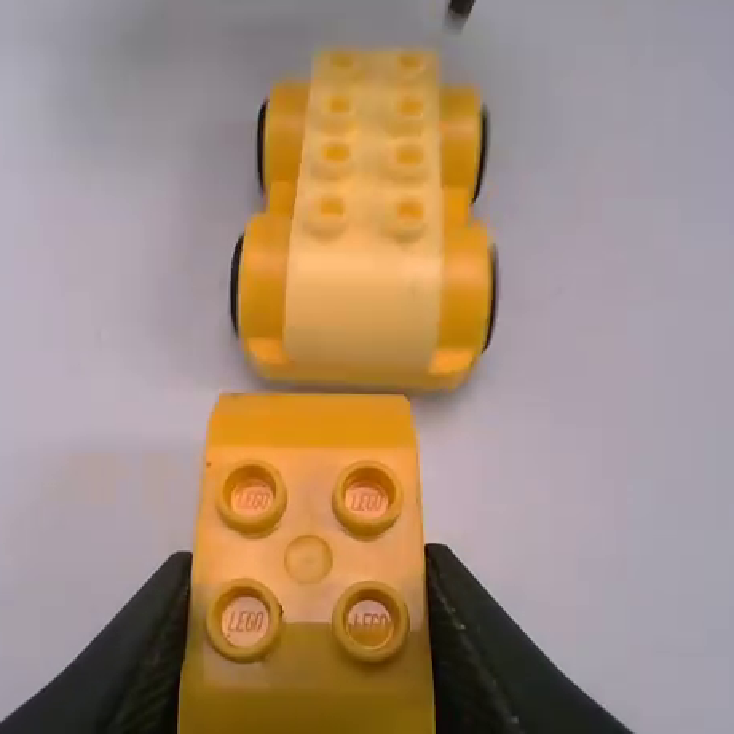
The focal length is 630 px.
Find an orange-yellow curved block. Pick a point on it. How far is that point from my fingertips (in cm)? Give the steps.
Where the fingertips would meet: at (312, 583), depth ≈ 9.5 cm
Orange-yellow curved block: at (308, 548), depth ≈ 8.5 cm
Forward = object depth − fingertip depth = 8.5 − 9.5 = -1.0 cm
Right of the fingertips ≈ -0.1 cm
Down from the fingertips ≈ -0.8 cm
Distance = √(forward² + right² + down²) = √((-1.0)² + (-0.1)² + (-0.8)²) = 1.3 cm
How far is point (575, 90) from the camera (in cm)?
20.5
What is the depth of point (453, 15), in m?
0.133
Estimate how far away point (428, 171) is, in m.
0.137
